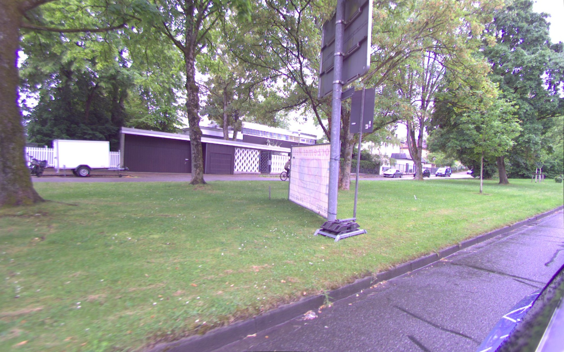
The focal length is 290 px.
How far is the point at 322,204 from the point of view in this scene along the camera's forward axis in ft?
24.1

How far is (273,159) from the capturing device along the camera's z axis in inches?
1336

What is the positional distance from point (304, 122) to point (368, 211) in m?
17.6

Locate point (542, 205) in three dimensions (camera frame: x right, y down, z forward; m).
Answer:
(11.12, 1.31, 12.24)

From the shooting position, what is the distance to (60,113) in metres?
19.3

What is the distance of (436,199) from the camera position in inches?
483

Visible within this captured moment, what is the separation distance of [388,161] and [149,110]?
4586cm

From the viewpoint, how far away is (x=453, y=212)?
8.86m

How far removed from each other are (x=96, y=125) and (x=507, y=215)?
24.7m

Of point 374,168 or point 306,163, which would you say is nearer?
point 306,163

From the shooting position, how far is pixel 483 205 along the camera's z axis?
11369 mm

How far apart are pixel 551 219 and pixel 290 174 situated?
368 inches

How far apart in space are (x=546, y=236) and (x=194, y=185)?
11.3 meters

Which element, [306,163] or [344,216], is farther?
[306,163]

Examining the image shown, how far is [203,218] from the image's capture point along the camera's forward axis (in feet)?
21.3

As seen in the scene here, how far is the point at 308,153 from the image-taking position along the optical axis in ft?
26.9

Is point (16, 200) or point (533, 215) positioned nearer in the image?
point (16, 200)

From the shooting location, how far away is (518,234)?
731 centimetres

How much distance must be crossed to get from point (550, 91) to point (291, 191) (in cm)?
2372

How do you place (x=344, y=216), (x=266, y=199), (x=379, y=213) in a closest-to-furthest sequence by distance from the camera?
(x=344, y=216), (x=379, y=213), (x=266, y=199)

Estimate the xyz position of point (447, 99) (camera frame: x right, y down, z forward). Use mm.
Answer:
(7984, -3337, 13723)

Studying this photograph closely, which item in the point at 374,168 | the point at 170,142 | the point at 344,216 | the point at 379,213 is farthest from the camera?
the point at 374,168

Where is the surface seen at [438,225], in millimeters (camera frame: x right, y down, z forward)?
(3900, 1239, 7118)
